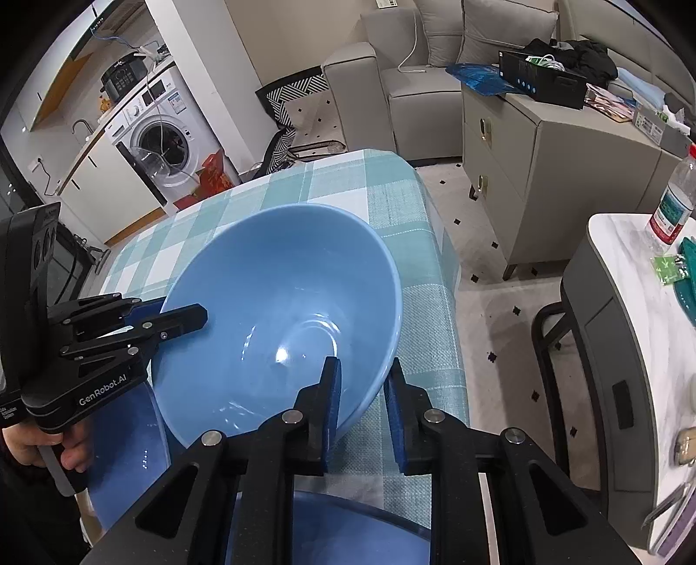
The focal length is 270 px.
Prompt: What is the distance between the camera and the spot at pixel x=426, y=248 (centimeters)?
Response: 23.6 centimeters

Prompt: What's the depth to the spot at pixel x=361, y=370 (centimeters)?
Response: 15.4 centimeters

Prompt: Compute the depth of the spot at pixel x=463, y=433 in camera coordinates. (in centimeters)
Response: 6.8 centimeters

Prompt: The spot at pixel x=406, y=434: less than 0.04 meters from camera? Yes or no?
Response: No

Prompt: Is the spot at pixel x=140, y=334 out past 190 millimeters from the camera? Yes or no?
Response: No

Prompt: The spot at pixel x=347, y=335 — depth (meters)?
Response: 0.183 meters

